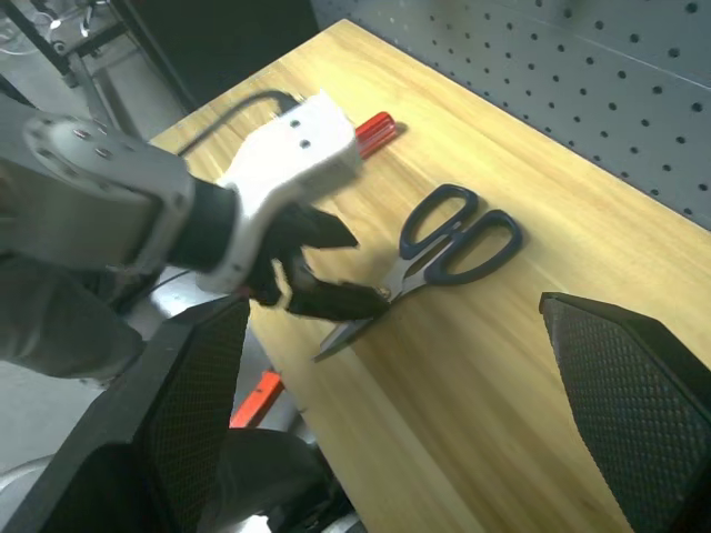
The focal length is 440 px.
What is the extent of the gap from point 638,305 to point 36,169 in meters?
0.320

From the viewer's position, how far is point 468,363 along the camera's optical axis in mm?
284

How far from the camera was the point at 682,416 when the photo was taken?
0.203 feet

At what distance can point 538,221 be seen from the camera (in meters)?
0.321

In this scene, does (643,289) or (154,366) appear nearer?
(154,366)

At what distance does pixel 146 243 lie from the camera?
20.1cm

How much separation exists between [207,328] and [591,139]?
330 mm

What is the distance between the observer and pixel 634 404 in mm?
71

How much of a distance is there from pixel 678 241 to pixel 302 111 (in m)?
0.254

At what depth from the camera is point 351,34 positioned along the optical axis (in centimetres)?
52.7

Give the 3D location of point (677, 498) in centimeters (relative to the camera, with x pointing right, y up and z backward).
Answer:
(4.8, -3.4, -6.3)

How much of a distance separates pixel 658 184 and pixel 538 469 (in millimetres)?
201

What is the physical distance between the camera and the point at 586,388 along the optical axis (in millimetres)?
86

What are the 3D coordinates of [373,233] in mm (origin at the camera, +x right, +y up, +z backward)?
(19, 26, -356)

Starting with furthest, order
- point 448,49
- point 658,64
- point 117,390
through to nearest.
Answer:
point 448,49 > point 658,64 > point 117,390

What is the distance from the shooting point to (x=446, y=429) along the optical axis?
0.268 m

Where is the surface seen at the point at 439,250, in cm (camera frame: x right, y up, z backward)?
(6.7, 1.2, -33.0)

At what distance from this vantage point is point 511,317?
0.290 m

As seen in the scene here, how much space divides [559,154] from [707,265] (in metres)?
0.129

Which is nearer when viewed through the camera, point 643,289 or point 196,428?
point 196,428

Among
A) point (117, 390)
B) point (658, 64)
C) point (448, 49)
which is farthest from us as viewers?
point (448, 49)

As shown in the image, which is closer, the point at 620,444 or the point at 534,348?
the point at 620,444

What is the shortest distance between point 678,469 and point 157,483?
0.247ft
